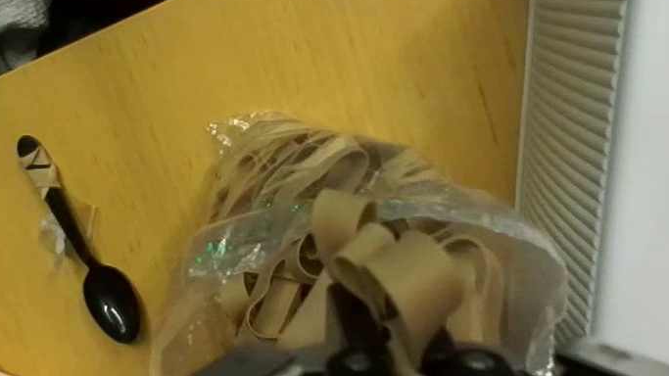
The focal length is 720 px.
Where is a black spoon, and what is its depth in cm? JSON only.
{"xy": [112, 300], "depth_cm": 49.3}
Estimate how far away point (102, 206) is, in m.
0.487
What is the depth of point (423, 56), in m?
0.410
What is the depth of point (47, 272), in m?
0.514
